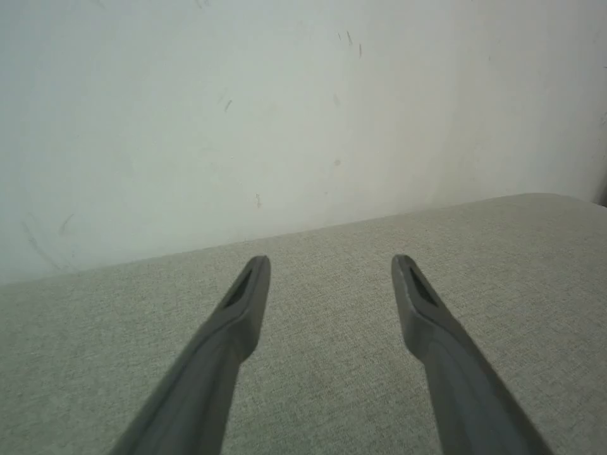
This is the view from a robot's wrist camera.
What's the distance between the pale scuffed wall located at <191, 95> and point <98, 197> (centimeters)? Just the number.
16.2

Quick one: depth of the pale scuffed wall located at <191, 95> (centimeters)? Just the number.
37.3

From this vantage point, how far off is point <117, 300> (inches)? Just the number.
9.8

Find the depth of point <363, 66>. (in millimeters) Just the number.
421

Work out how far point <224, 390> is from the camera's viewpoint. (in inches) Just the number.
2.8

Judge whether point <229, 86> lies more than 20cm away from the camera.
yes

